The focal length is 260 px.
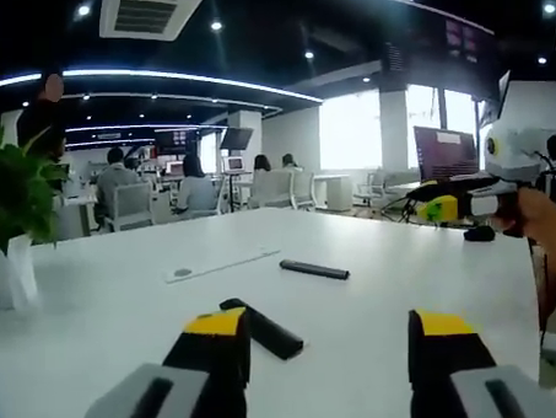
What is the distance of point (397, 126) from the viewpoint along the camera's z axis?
443.0 cm

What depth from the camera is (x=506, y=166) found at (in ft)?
0.698

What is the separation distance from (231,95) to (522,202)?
19.852ft

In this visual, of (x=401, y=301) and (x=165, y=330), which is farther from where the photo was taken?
(x=401, y=301)

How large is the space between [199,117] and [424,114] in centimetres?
559.6

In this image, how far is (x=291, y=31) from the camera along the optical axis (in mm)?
2972

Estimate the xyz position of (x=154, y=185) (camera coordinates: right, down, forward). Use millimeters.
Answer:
(-1819, -323, 3450)

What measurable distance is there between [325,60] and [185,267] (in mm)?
4436

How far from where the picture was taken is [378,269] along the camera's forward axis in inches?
18.62

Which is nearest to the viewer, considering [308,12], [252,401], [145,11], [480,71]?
[252,401]

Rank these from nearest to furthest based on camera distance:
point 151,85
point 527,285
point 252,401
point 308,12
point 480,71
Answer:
point 252,401 < point 527,285 < point 480,71 < point 308,12 < point 151,85

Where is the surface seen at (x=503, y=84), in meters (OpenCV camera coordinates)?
(1.269, -0.731, 0.932)

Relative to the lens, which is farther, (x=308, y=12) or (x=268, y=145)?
(x=268, y=145)

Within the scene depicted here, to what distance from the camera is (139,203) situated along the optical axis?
7.811 ft

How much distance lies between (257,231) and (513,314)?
29.68 inches

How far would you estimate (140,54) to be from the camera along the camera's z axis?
297.5 centimetres

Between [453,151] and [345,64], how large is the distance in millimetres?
3998

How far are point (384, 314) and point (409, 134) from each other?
4842mm

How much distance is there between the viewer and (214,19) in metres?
2.510

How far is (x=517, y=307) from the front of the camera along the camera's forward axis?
0.766 ft

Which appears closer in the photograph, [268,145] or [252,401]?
[252,401]

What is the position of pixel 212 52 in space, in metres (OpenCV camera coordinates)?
(-1.105, -2.356, 3.381)

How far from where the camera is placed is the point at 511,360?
15.3 centimetres
